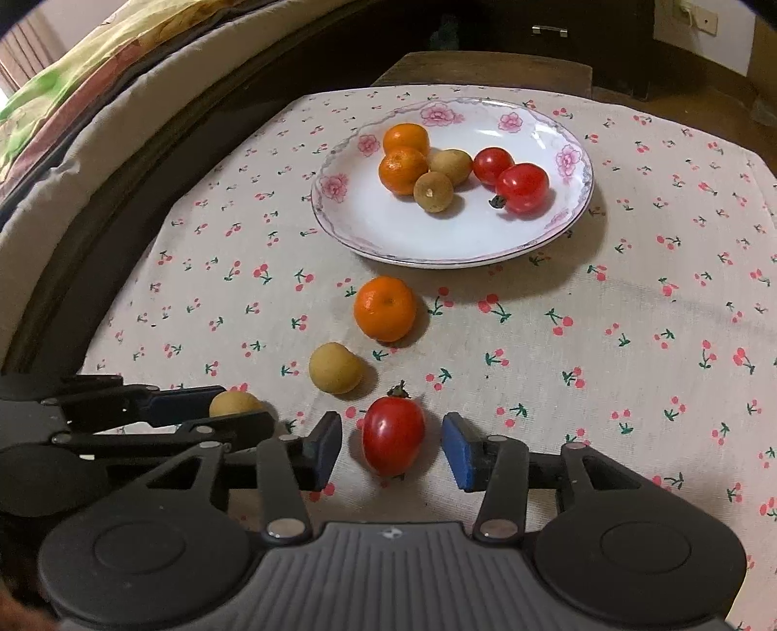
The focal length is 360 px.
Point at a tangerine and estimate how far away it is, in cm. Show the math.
Position in the image: (384, 307)
Edges: (378, 341), (391, 277)
Size in pixels = √((391 − 378)² + (341 − 277)²) = 65 px
Real size ≈ 3.4 cm
Depth = focal length × real size / size in pixels = 360 × 3.4 / 65 = 18.8 cm
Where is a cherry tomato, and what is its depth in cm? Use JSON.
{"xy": [492, 160], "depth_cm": 20.9}
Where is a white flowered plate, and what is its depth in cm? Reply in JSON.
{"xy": [387, 228], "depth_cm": 22.8}
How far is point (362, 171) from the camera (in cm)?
25.4
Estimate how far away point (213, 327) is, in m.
0.235
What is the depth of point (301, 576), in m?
0.045
